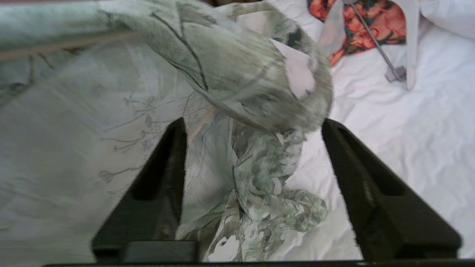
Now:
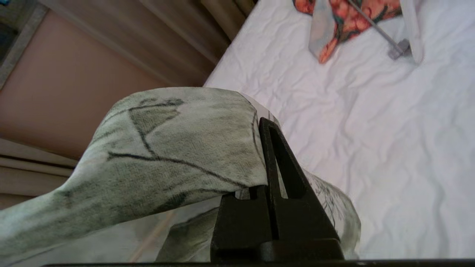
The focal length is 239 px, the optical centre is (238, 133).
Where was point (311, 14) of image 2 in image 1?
[323, 20]
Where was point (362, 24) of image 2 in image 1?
[368, 43]
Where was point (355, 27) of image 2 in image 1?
[362, 44]
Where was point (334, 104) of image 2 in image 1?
[331, 110]
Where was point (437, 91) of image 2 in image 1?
[420, 117]
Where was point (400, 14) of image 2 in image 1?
[402, 42]
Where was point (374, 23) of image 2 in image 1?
[379, 44]
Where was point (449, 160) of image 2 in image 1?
[420, 177]
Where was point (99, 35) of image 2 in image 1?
out of view
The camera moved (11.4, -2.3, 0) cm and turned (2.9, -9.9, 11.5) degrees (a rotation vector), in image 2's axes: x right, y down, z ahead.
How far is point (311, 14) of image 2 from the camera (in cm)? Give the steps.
Match in image 1: (323, 20)
Lens distortion: small
Without the rotation = (323, 20) rotated by (-2.9, 9.9, -11.5) degrees = (345, 8)
Disparity in x = 345 - 311 = 34 px
Pixels from centre = 345 - 238 = 107 px
Depth = (focal length * move right - pixels from centre * move ahead) / disparity = (239 * 11.4 - 107 * 0) / 34 = (2724.6 - 0) / 34 = 2724.6 / 34 = 80.1 cm
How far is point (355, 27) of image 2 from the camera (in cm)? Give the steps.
Match in image 1: (362, 44)
Lens distortion: small
Without the rotation = (362, 44) rotated by (-2.9, 9.9, -11.5) degrees = (394, 20)
Disparity in x = 394 - 355 = 39 px
Pixels from centre = 394 - 238 = 156 px
Depth = (focal length * move right - pixels from centre * move ahead) / disparity = (239 * 11.4 - 156 * 0) / 39 = (2724.6 - 0) / 39 = 2724.6 / 39 = 69.9 cm
